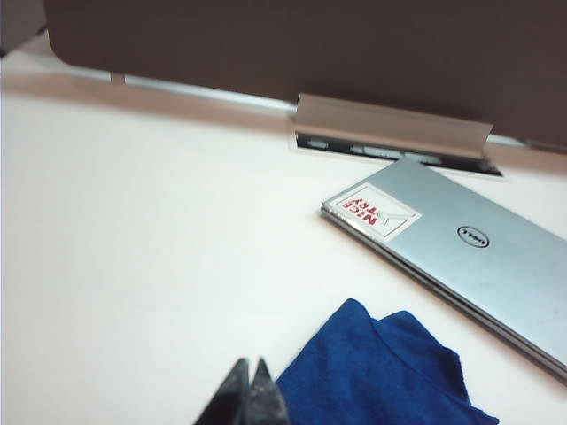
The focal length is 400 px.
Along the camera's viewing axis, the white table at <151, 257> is 41.1 centimeters out.
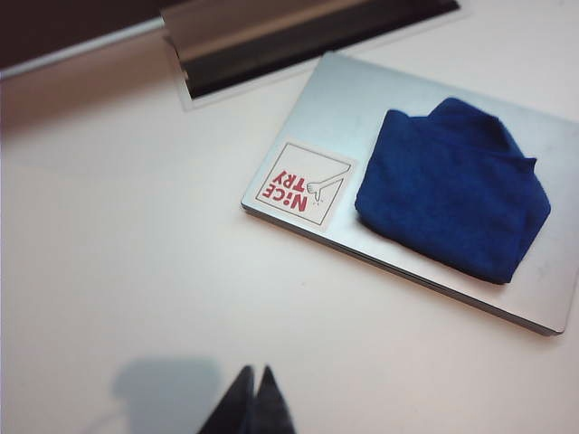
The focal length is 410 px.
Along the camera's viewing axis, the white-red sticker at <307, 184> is 43.6 centimeters out.
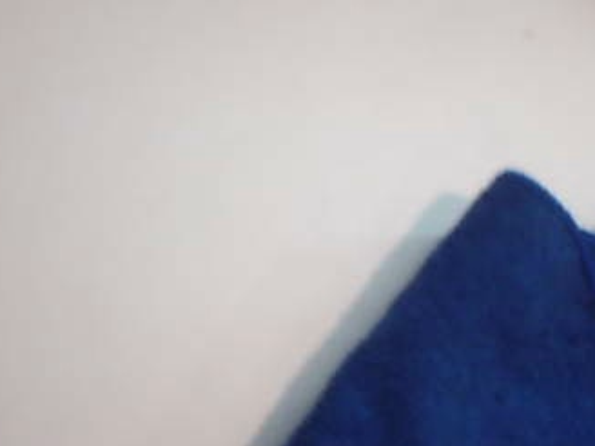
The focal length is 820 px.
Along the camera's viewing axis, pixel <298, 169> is 21.1 centimeters out.
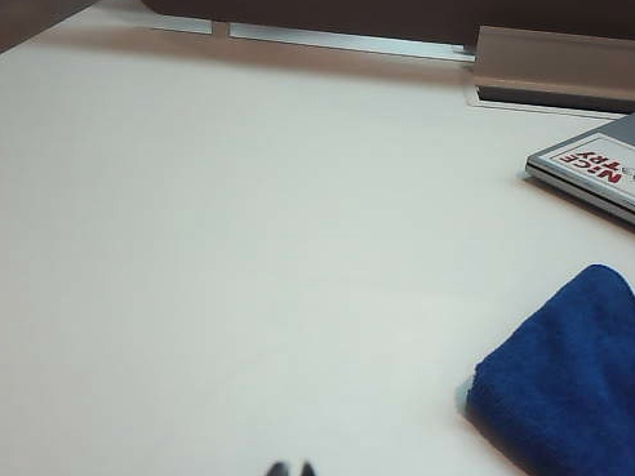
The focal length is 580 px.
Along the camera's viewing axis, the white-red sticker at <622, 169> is 45.4 centimeters out.
